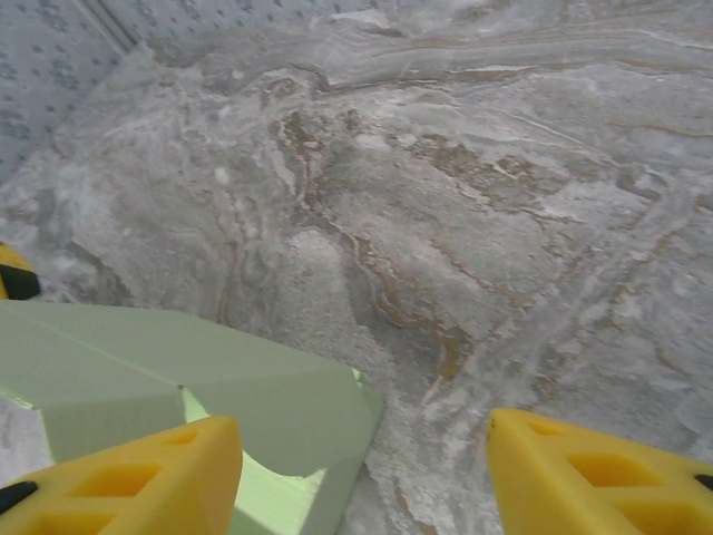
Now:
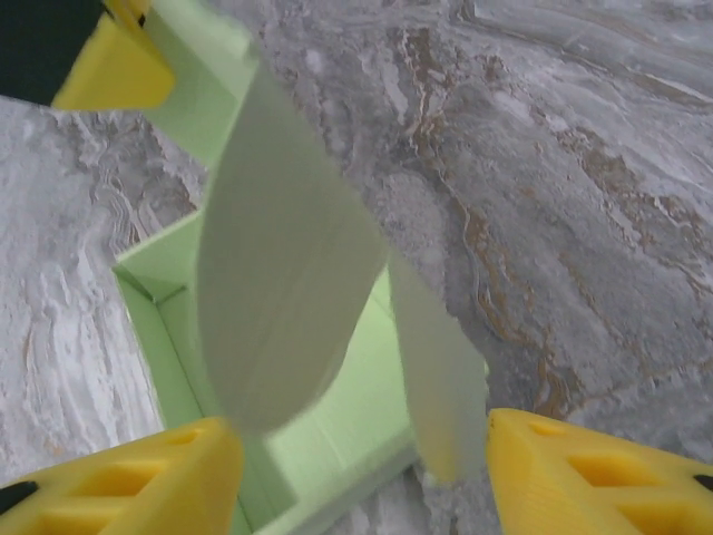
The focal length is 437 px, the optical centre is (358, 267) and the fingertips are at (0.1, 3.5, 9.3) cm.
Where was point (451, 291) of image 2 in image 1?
[356, 306]
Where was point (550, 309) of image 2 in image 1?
[433, 287]
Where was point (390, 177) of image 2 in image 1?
[293, 239]
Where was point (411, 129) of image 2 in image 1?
[301, 195]
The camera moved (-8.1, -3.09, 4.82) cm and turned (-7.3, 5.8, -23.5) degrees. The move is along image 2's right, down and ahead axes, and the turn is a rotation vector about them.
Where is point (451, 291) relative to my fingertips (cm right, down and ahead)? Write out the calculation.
In image 1: (356, 306)
Lens distortion: small
Without the rotation = (356, 306) rotated by (7.3, -5.8, 23.5) degrees = (309, 239)
Shift in x = 309 - 451 = -142 px
Pixels from centre = 309 - 358 = -49 px
Depth = (focal length · move right - pixels from centre · move ahead) / shift = (437 · (-8.1) - (-49) · 4.82) / (-142) = (-3539.7 - (-236.18)) / (-142) = -3303.52 / (-142) = 23.3 cm
Right of the camera = (x - centre x) · depth / focal length = (451 - 358) · 23.3 / 437 = 5.0 cm
Down from the camera = (y - centre y) · depth / focal length = (291 - 267) · 23.3 / 437 = 1.3 cm
From the fingertips = (right, down, depth) - fingertips = (5.0, 1.3, 23.3) - (0.1, 3.5, 9.3) = (4.9, -2.2, 14.0) cm
Between the fingers? no
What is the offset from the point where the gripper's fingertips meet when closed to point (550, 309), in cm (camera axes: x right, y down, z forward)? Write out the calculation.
In image 1: (433, 287)
Lens distortion: small
Without the rotation = (433, 287) rotated by (7.3, -5.8, 23.5) degrees = (386, 252)
Shift in x = 386 - 550 = -164 px
Pixels from centre = 386 - 358 = 28 px
Depth = (focal length · move right - pixels from centre · move ahead) / shift = (437 · (-8.1) - 28 · 4.82) / (-164) = (-3539.7 - 134.96) / (-164) = -3674.66 / (-164) = 22.4 cm
Right of the camera ≈ 10.0 cm
Down from the camera ≈ 2.1 cm
From the fingertips = (right, down, depth) - fingertips = (10.0, 2.1, 22.4) - (0.1, 3.5, 9.3) = (9.9, -1.4, 13.1) cm
Between the fingers? no
